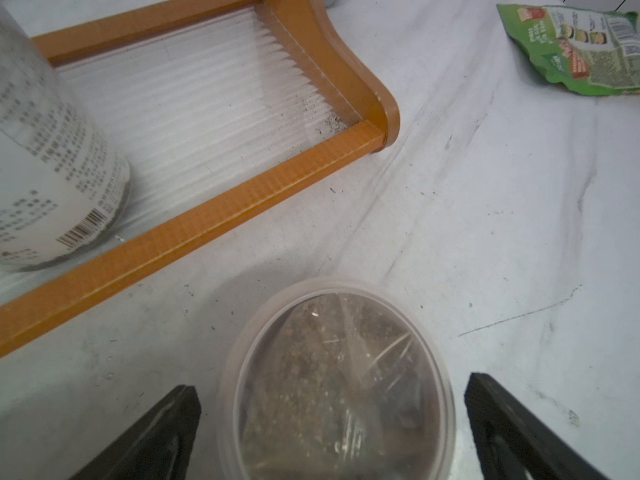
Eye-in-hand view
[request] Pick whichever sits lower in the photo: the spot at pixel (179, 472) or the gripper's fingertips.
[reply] the spot at pixel (179, 472)
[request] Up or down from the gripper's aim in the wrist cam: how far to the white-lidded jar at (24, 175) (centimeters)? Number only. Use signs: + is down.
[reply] -6.4
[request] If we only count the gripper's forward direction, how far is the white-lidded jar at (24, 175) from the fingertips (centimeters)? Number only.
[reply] 3.5
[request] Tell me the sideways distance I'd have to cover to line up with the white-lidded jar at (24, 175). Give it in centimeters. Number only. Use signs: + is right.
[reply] -10.5
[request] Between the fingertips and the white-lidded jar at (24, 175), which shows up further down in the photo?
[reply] the fingertips
